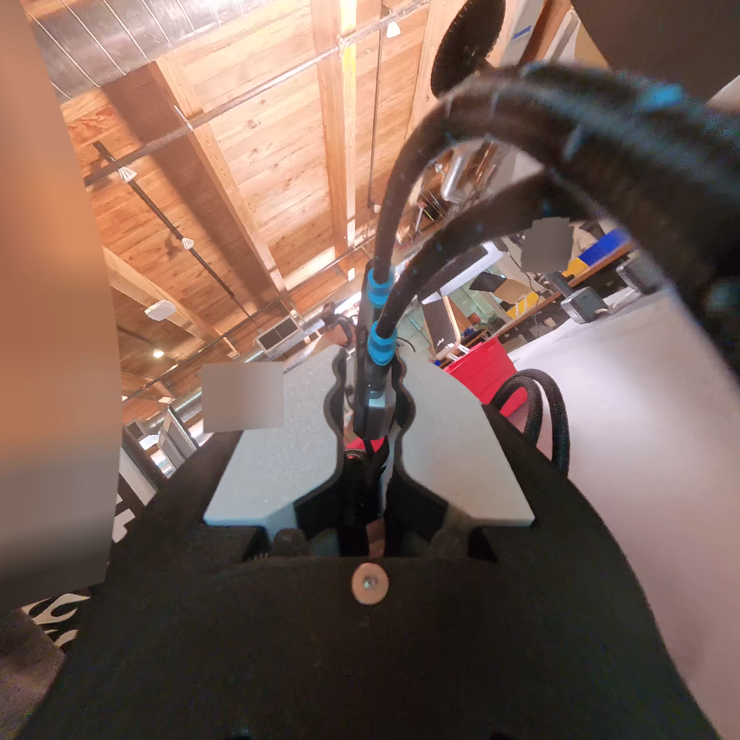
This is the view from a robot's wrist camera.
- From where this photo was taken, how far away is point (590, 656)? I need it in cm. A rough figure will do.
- Close to 4 cm.
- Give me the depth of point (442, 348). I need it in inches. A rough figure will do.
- It's about 54 in away.
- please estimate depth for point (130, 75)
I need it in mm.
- Roughly 1952 mm.
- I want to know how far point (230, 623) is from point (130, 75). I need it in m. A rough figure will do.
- It's about 3.07 m.
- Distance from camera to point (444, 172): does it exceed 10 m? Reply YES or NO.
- NO
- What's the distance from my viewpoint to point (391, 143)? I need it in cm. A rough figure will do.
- Roughly 403 cm.
